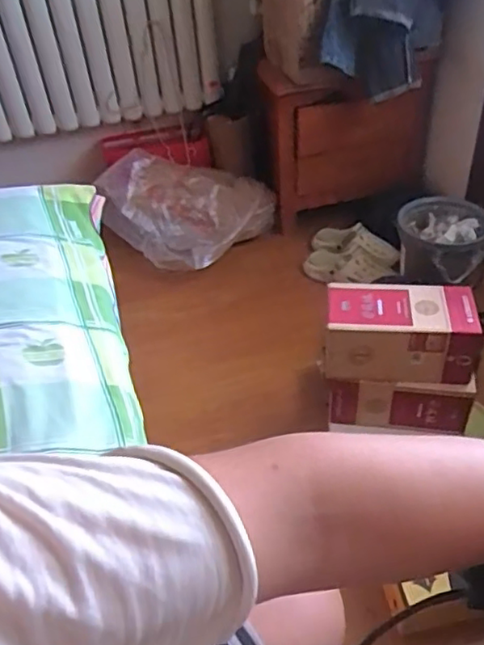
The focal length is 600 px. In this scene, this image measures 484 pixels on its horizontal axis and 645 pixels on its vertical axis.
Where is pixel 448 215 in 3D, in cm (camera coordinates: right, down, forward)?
(55.4, -28.6, 157.3)

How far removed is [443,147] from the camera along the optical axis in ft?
5.58

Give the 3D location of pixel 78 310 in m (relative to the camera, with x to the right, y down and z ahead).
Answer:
(-0.291, -0.021, 1.089)

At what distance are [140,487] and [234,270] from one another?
1.55 meters

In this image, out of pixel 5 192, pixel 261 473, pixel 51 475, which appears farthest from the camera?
pixel 5 192

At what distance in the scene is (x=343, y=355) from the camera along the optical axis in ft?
3.65

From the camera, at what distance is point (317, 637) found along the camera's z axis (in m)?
0.52

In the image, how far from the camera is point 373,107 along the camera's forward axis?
1686mm

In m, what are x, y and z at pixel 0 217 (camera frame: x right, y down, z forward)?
(-0.470, -0.206, 1.199)

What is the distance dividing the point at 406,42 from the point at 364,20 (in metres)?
0.11

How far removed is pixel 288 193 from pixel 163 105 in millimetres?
462

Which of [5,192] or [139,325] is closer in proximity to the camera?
[5,192]

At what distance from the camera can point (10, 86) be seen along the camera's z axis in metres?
1.74

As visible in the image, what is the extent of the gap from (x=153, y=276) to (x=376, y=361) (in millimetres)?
842

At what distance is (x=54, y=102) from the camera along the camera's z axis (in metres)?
1.81

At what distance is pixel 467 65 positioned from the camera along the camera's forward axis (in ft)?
5.20

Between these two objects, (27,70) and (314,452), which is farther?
(27,70)

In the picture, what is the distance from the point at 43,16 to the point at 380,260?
3.739ft

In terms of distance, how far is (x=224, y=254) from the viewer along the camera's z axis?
1.79m

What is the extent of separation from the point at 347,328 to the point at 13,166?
1231mm

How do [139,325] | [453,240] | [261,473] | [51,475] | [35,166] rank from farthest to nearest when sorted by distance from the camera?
[35,166] > [139,325] > [453,240] > [261,473] > [51,475]

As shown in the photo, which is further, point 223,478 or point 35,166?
point 35,166

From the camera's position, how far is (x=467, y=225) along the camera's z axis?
1520mm
